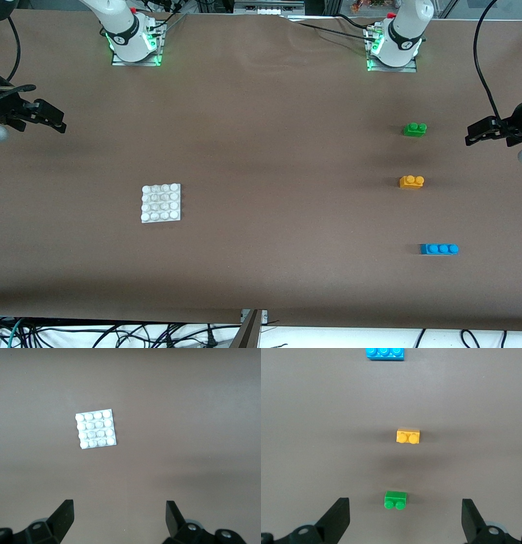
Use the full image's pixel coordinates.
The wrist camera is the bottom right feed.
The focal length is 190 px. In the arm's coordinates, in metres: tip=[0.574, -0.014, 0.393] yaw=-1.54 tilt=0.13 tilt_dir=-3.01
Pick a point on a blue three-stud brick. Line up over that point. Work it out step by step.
Blue three-stud brick: at (385, 351)
Going straight down, the gripper lands at: (413, 422)
Error right in the image ≈ -0.064 m
Error up in the image ≈ 0.191 m
Image right, in the arm's axes = (cos(yaw), sin(yaw)) = (cos(-1.54), sin(-1.54)) = (0.031, -1.000)
Image up, in the arm's axes = (-sin(yaw), cos(yaw)) = (1.000, 0.031)
Move = error right · image right + error up · image up = -0.064 · (0.031, -1.000) + 0.191 · (1.000, 0.031) = (0.189, 0.070) m
New position = tip + move = (0.574, -0.014) + (0.189, 0.070) = (0.763, 0.056) m
Length of the move = √(0.189² + 0.070²) = 0.202 m
Lined up before moving (within 0.02 m)? 0.202 ≥ 0.02, so no
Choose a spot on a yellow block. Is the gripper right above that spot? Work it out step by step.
Yellow block: at (408, 436)
Going straight down, the gripper lands at: (413, 422)
Error right in the image ≈ -0.013 m
Error up in the image ≈ -0.031 m
Image right, in the arm's axes = (cos(yaw), sin(yaw)) = (cos(-1.54), sin(-1.54)) = (0.031, -1.000)
Image up, in the arm's axes = (-sin(yaw), cos(yaw)) = (1.000, 0.031)
Move = error right · image right + error up · image up = -0.013 · (0.031, -1.000) + (-0.031) · (1.000, 0.031) = (-0.031, 0.012) m
New position = tip + move = (0.574, -0.014) + (-0.031, 0.012) = (0.543, -0.002) m
Length of the move = √((-0.031)² + 0.012²) = 0.033 m
Lined up (within 0.02 m)? 0.033 ≥ 0.02, so no
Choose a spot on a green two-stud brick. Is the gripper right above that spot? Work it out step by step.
Green two-stud brick: at (395, 499)
Going straight down, the gripper lands at: (413, 422)
Error right in the image ≈ -0.058 m
Error up in the image ≈ -0.222 m
Image right, in the arm's axes = (cos(yaw), sin(yaw)) = (cos(-1.54), sin(-1.54)) = (0.031, -1.000)
Image up, in the arm's axes = (-sin(yaw), cos(yaw)) = (1.000, 0.031)
Move = error right · image right + error up · image up = -0.058 · (0.031, -1.000) + (-0.222) · (1.000, 0.031) = (-0.224, 0.051) m
New position = tip + move = (0.574, -0.014) + (-0.224, 0.051) = (0.350, 0.037) m
Length of the move = √((-0.224)² + 0.051²) = 0.230 m
Lined up (within 0.02 m)? 0.230 ≥ 0.02, so no
